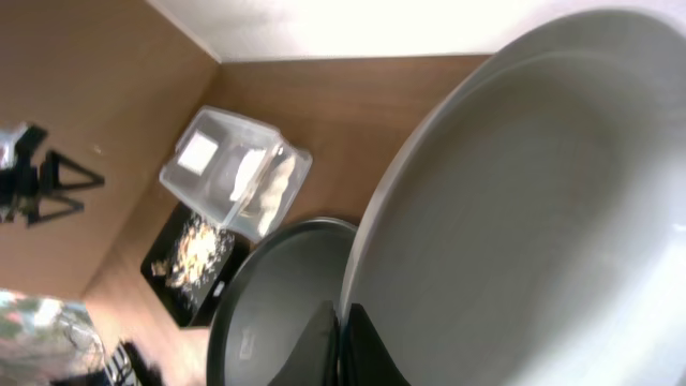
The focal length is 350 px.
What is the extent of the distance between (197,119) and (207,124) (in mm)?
24

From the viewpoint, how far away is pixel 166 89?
100.6 centimetres

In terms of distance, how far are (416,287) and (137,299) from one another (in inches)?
33.88

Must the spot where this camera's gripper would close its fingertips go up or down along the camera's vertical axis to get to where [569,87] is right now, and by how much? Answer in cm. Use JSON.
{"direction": "up", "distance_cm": 7.4}

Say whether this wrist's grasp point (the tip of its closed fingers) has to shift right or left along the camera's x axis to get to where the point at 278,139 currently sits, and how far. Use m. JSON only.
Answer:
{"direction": "left", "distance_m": 0.102}

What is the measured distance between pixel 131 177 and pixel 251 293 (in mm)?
637

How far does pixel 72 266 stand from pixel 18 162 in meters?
0.583

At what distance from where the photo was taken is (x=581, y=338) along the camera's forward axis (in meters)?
0.165

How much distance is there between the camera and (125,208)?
100.1 centimetres

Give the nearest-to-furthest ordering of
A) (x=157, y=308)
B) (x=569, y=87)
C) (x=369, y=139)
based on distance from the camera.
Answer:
(x=569, y=87) < (x=369, y=139) < (x=157, y=308)

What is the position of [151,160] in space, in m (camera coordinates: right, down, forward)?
(-0.556, -0.094, 1.022)

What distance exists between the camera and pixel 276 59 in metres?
0.909

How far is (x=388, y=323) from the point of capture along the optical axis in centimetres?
11.3

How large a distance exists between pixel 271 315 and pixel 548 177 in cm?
49.1

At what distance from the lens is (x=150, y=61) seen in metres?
0.957

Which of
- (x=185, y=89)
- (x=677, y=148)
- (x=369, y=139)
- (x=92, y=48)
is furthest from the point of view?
(x=185, y=89)

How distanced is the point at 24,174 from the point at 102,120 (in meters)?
0.491

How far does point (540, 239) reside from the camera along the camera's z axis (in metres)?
0.148

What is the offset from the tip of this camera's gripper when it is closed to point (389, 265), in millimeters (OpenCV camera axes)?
(16, -12, 15)

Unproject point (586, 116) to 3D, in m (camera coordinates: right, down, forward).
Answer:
(0.100, -0.031, 0.140)

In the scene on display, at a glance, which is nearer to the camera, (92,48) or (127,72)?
(92,48)

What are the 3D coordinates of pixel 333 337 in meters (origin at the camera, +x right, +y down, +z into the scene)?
(-0.001, 0.031, 0.073)

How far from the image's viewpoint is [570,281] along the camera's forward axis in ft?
0.526

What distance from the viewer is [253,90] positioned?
91.0cm

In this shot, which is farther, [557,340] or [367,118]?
[367,118]

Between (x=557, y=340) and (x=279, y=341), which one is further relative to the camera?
(x=279, y=341)

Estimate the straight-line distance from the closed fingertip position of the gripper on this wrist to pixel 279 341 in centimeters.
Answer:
47.1
